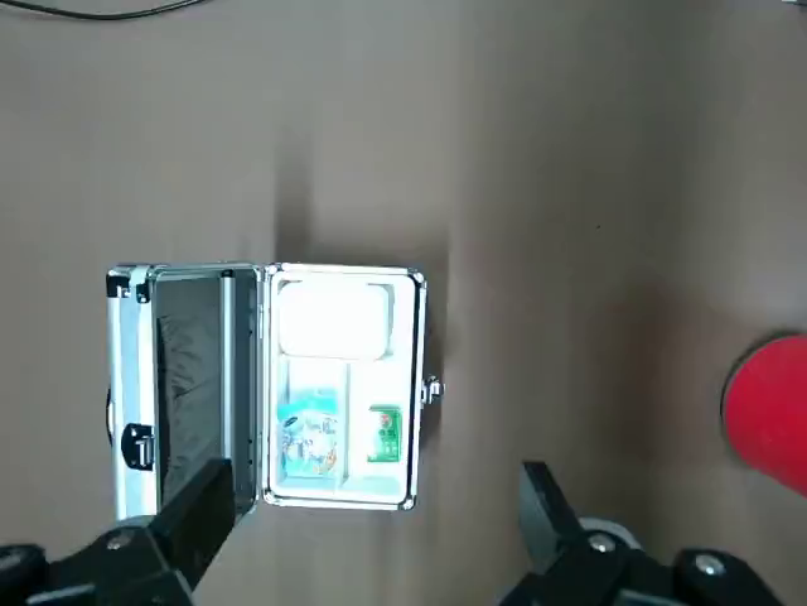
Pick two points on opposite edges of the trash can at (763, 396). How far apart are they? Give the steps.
Real size: about 16.6 cm
Edge pixels: (763, 338), (763, 474)
Apparent size = 474 - 338 = 136 px
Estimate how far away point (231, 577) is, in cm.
64.9
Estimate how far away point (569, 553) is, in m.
0.10
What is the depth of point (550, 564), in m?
0.11
